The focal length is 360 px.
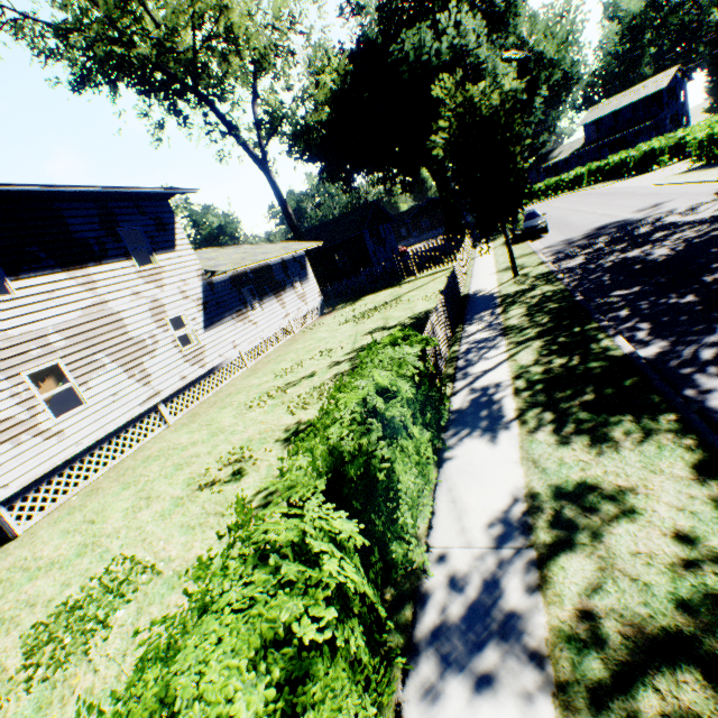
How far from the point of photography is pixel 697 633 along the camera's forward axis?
2617 mm

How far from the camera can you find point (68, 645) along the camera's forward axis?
15.8 ft

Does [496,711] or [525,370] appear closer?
[496,711]

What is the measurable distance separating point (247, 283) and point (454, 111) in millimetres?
12067

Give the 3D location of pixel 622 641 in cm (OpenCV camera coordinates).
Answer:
(200, 215, 273)

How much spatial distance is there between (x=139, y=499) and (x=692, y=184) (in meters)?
29.5

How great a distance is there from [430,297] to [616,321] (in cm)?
981

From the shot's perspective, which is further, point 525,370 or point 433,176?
point 433,176

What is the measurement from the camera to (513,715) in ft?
8.45

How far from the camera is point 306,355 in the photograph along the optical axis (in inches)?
620

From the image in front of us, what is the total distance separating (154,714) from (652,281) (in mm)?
12069

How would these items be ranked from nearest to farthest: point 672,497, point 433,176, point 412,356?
point 672,497, point 412,356, point 433,176

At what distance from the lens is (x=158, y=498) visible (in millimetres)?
8047

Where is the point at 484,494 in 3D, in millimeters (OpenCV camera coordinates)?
(1597, 1725, 4582)

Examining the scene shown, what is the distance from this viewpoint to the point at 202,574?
2676 millimetres

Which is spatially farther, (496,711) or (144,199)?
(144,199)

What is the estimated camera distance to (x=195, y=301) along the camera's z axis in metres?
15.5

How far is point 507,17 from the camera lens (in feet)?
123

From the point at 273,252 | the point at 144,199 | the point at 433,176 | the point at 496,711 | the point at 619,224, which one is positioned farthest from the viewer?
the point at 433,176

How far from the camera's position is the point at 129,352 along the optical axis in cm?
1236

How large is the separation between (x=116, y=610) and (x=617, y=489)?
6.84 meters

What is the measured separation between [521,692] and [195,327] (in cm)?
1537

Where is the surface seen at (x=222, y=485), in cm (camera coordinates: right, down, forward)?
(-285, 264, 750)
